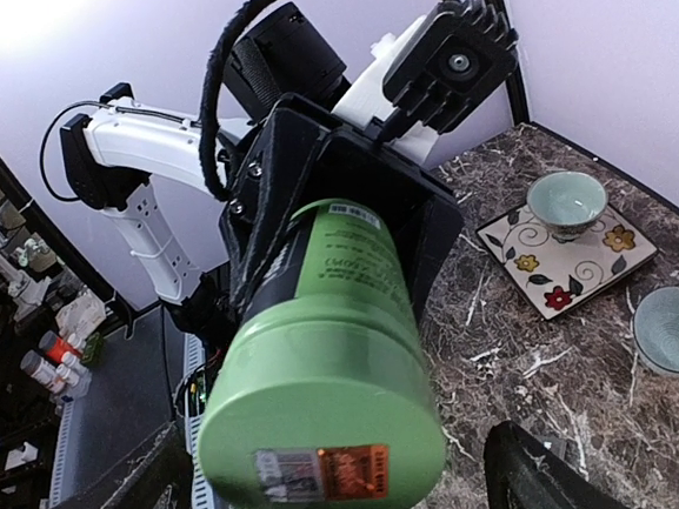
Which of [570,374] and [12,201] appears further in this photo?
[12,201]

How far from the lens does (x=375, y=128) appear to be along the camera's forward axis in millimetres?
186

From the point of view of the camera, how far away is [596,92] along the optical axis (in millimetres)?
564

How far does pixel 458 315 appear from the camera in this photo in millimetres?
533

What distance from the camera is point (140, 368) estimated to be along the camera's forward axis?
0.711 metres

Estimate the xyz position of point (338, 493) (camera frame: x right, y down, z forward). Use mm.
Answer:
(0, 48, 71)

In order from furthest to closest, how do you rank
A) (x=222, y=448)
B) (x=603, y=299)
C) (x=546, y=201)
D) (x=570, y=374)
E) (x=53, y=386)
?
(x=53, y=386)
(x=546, y=201)
(x=603, y=299)
(x=570, y=374)
(x=222, y=448)

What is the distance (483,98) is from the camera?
13.9cm

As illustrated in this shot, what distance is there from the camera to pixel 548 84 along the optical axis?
2.241ft

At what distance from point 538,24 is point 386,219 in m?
0.688

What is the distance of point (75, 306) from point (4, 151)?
1.472 feet

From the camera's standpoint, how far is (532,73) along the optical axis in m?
0.715

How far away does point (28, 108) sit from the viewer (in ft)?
1.773

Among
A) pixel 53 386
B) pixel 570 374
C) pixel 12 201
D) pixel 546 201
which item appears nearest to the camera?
pixel 570 374

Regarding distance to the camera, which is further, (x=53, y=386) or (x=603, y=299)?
(x=53, y=386)

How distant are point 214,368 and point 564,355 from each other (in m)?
0.528

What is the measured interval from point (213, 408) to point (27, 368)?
35.58 inches

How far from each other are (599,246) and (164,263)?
1.994ft

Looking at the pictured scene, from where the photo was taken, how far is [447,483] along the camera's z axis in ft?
1.244

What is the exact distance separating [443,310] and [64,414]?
2.672ft

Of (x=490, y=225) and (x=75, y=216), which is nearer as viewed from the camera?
(x=490, y=225)

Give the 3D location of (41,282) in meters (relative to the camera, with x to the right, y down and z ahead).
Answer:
(-1.050, 0.106, 1.155)

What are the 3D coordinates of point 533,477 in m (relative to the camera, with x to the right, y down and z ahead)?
(0.041, 0.048, 0.070)
